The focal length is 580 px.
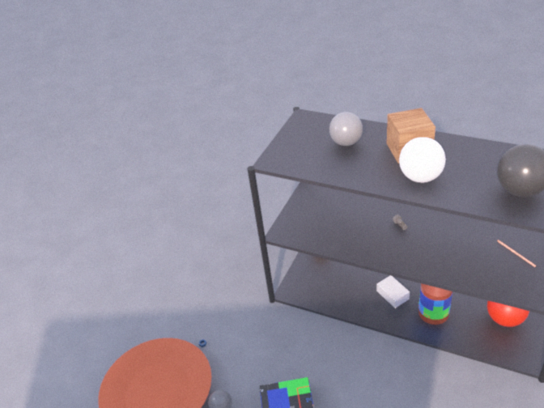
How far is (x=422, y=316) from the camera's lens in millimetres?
1064

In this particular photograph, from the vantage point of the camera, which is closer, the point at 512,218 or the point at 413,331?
the point at 512,218

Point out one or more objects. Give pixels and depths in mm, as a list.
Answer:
- ball (422,159): 816 mm
- block (407,129): 871 mm
- bottle (434,304): 1020 mm

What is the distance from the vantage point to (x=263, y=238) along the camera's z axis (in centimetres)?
102.9

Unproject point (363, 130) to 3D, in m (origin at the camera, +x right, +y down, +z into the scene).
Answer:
(0.157, -0.125, 0.979)

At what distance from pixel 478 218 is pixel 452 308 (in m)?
0.337

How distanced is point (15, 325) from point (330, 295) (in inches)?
24.93

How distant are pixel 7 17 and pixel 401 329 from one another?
2177 mm

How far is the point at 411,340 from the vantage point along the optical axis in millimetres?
1040

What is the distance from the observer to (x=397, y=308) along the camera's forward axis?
3.583ft

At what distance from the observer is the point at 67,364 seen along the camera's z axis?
42.88 inches

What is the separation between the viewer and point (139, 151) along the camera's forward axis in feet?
5.236

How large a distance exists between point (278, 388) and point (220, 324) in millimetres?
201

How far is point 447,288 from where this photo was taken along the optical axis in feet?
2.999

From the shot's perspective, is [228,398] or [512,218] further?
[228,398]

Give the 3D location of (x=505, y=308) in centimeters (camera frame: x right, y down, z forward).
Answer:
(41.1, 18.5, 99.7)

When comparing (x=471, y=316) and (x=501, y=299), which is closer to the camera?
(x=501, y=299)

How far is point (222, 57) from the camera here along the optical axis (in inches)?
77.73
